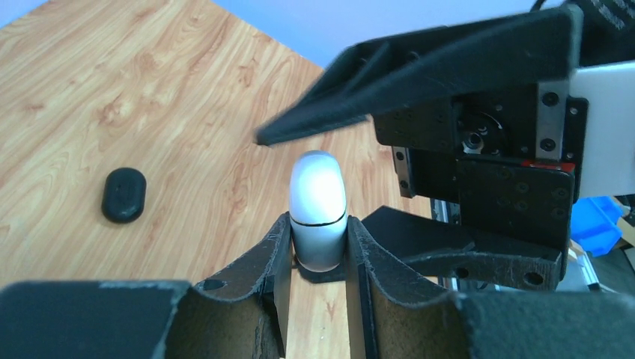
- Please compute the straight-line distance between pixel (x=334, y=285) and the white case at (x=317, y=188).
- 35.4 cm
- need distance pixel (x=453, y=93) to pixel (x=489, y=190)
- 6.0 cm
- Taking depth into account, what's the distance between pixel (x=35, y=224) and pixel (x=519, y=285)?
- 40.3 cm
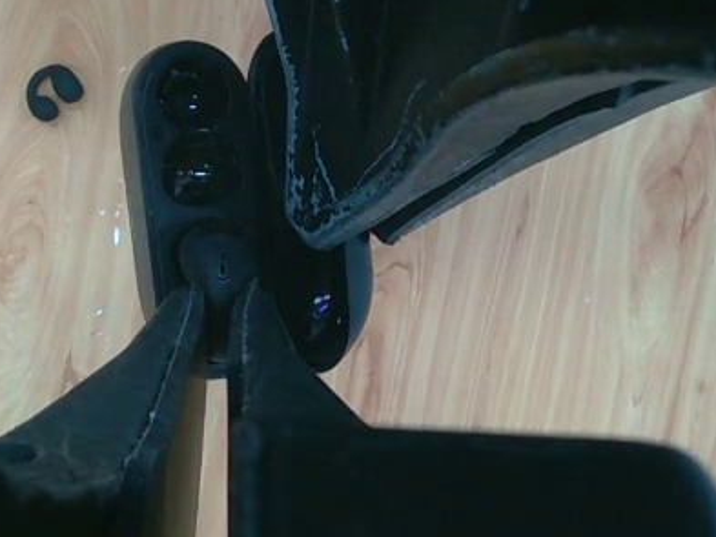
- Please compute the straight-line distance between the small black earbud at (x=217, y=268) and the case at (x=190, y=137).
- 2.7 cm
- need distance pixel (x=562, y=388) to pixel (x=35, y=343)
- 31.3 cm
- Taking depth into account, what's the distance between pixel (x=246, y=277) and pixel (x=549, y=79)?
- 9.1 cm
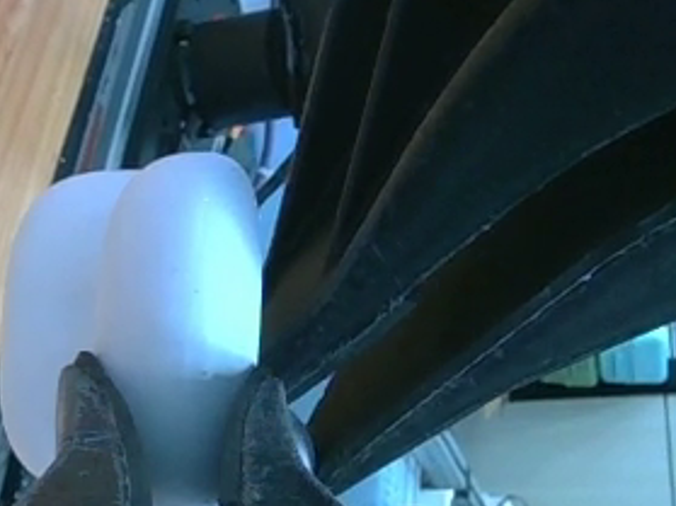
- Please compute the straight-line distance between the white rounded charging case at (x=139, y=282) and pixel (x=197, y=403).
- 1.9 cm
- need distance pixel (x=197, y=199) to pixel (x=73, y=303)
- 2.6 cm
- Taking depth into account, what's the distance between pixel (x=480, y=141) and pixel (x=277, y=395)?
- 3.9 cm
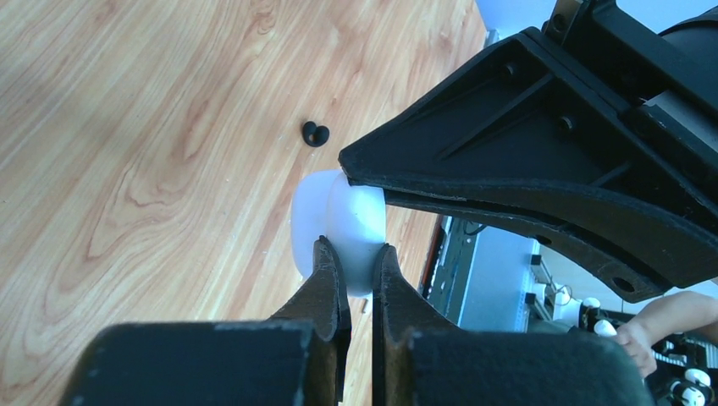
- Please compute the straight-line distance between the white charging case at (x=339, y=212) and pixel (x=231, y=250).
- 18.0 cm
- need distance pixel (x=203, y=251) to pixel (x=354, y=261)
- 18.7 cm
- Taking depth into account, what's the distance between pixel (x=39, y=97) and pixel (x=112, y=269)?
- 10.3 cm
